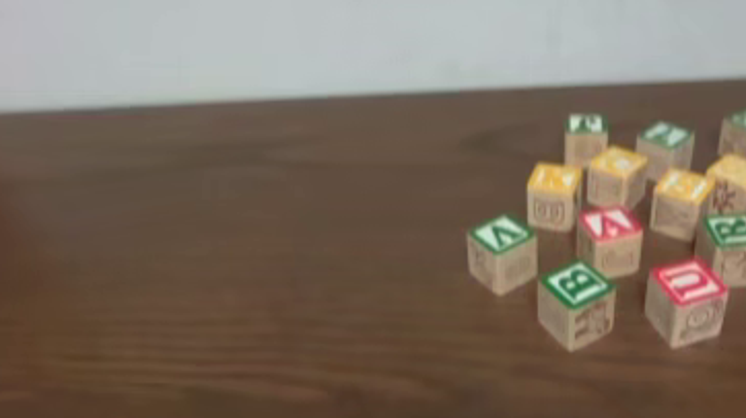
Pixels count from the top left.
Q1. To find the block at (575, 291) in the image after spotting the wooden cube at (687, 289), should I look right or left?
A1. Left

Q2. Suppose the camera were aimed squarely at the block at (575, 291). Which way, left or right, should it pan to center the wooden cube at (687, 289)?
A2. Right

